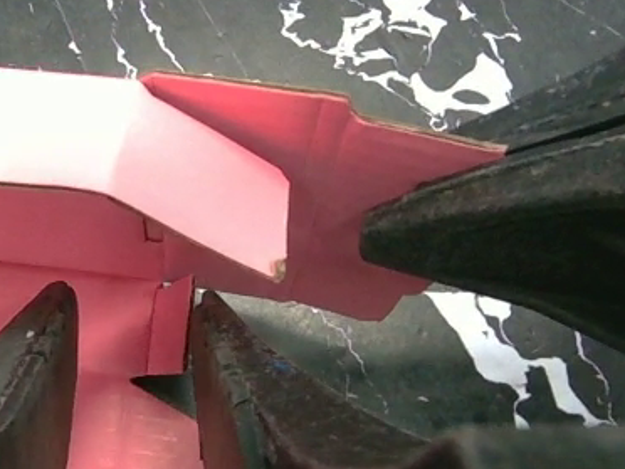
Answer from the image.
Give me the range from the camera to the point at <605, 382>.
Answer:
7.6 in or so.
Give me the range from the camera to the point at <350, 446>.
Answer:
2.9 in or so.
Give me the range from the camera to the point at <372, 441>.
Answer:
3.1 in or so.
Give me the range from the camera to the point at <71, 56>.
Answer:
7.8 in or so.
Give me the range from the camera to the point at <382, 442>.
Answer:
3.0 in or so.
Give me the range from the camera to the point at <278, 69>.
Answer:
8.2 in or so.
